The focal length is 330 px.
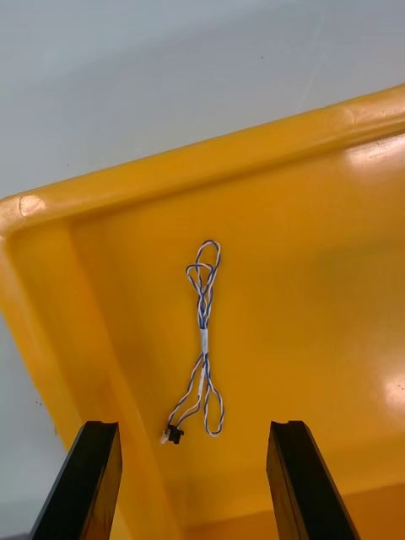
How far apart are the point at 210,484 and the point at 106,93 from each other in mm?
294

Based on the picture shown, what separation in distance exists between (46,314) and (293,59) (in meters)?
0.199

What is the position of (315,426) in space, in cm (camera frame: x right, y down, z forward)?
(9.1, 11.9, 25.1)

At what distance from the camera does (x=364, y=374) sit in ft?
0.788

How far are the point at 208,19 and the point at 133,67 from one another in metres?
0.050

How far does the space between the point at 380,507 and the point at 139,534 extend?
18.6cm

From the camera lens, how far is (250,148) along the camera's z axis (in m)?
0.140

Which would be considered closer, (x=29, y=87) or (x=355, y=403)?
(x=29, y=87)

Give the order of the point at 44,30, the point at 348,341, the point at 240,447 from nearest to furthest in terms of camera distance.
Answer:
the point at 44,30 < the point at 348,341 < the point at 240,447

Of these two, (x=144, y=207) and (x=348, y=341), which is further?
(x=348, y=341)

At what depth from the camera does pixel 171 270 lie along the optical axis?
0.727 ft

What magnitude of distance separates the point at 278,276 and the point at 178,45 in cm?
15.3

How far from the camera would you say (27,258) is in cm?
16.4

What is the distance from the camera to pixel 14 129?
7.98 inches

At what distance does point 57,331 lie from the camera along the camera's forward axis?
176 mm

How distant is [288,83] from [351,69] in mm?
38

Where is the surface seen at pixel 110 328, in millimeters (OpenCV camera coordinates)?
(-59, 41, 232)

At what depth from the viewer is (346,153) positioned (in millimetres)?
203

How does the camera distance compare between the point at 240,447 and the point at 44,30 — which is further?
the point at 240,447

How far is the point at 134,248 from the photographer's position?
0.218m

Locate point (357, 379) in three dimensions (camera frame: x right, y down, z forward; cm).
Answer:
(11.8, 8.0, 24.1)

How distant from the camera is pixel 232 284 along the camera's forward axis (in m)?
0.224

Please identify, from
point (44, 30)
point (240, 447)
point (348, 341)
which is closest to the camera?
point (44, 30)
